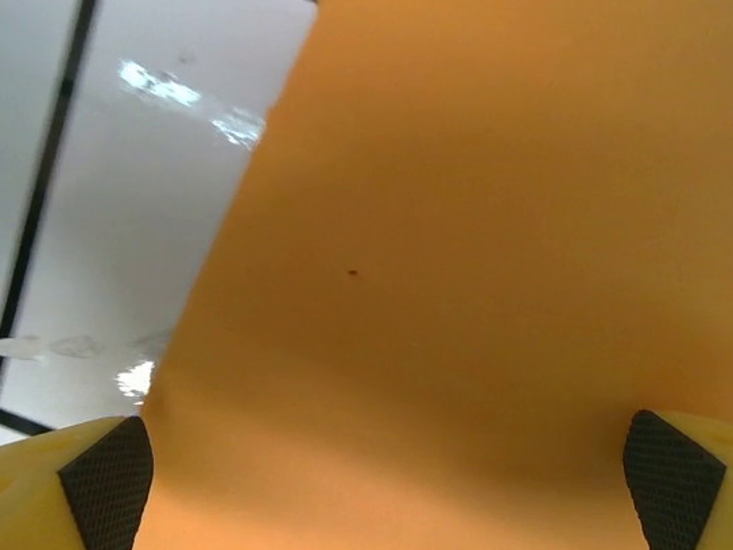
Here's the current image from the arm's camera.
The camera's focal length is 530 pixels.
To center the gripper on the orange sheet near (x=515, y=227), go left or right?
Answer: Right
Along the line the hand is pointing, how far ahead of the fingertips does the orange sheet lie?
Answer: 2.1 cm
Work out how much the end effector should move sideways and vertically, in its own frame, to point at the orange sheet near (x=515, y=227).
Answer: 2.3 cm to the right; 3.2 cm up
